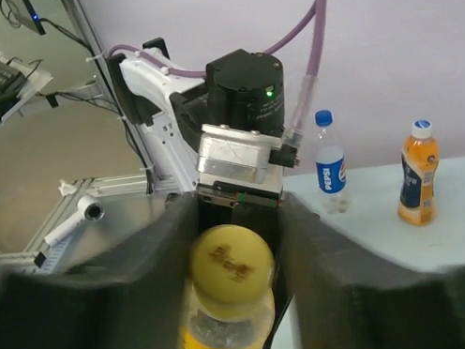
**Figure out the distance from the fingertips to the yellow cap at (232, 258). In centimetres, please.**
2.8 cm

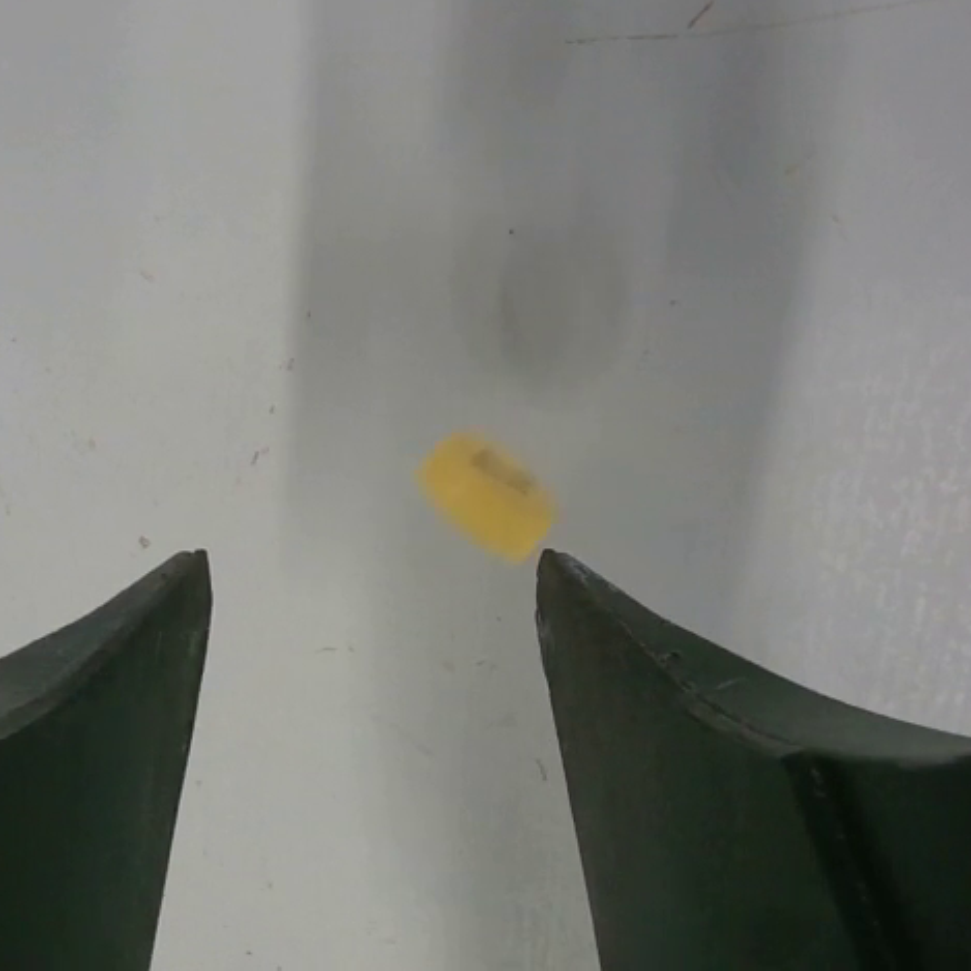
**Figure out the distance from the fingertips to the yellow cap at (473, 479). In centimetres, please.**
7.0 cm

